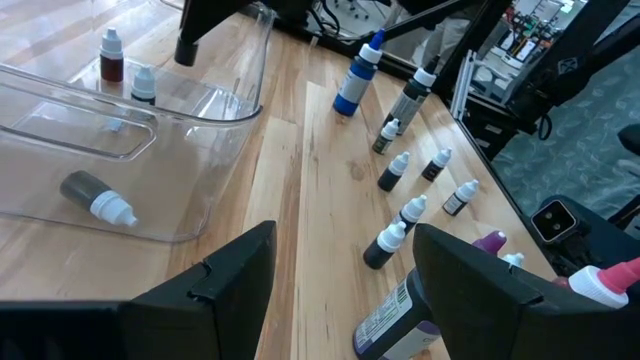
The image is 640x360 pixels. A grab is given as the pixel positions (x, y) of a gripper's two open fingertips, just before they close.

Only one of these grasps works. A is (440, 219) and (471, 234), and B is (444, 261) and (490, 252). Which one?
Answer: B

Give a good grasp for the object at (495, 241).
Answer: [[454, 248], [492, 275]]

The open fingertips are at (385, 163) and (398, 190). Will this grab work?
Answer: Yes

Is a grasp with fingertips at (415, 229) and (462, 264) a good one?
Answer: No

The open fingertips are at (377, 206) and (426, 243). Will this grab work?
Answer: Yes

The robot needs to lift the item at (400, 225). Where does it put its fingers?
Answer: [[380, 213], [417, 244]]

